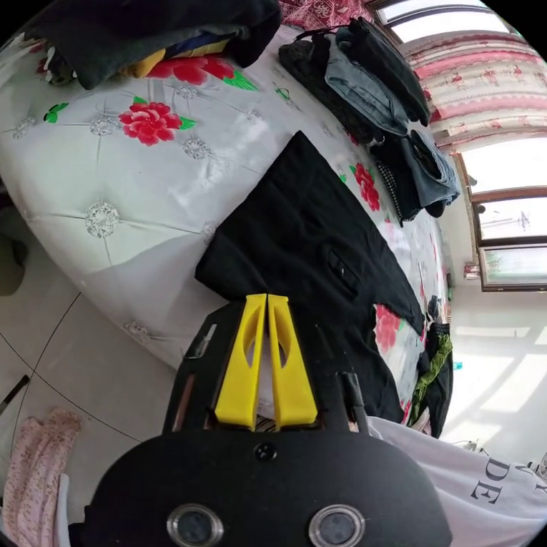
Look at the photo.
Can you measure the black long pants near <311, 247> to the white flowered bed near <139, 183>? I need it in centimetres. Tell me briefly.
Straight-line distance, the black long pants near <311, 247> to the white flowered bed near <139, 183>: 28cm.
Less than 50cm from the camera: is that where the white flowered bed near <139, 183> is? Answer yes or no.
Yes
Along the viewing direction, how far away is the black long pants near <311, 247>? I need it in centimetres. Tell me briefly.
The black long pants near <311, 247> is at a depth of 35cm.
